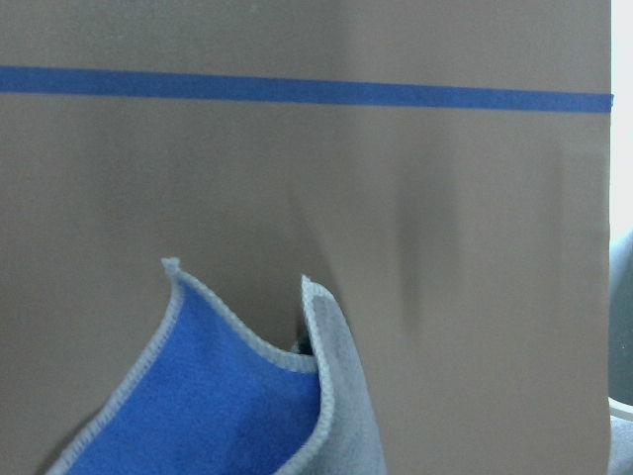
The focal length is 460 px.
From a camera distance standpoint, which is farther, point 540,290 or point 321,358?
point 540,290

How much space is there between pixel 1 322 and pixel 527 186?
0.248m

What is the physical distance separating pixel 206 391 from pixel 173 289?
0.044m

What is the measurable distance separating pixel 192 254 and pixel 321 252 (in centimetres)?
5.8

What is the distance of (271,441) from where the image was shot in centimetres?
17.8

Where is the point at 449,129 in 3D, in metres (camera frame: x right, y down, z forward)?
(0.064, -0.052, 0.224)

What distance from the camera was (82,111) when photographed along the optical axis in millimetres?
183

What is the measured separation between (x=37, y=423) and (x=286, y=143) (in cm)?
15.5

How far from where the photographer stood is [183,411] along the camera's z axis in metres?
0.187

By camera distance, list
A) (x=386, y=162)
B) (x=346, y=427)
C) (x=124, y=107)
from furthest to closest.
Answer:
(x=386, y=162), (x=124, y=107), (x=346, y=427)

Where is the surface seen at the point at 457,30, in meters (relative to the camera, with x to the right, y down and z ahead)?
(0.068, -0.100, 0.222)

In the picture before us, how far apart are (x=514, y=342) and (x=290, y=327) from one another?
12.1cm

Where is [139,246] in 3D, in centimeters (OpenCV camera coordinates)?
(-7.4, 0.5, 19.1)

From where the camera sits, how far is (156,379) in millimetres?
190

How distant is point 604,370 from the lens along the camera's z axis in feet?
0.842

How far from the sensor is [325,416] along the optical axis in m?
0.155

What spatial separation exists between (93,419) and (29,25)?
159 mm

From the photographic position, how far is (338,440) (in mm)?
158

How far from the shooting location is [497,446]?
0.792 ft

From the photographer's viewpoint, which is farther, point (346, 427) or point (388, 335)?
point (388, 335)

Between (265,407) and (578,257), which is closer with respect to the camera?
(265,407)

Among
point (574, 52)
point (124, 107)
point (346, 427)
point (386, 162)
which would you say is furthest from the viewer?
point (574, 52)

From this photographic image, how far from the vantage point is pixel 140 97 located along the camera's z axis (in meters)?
0.188
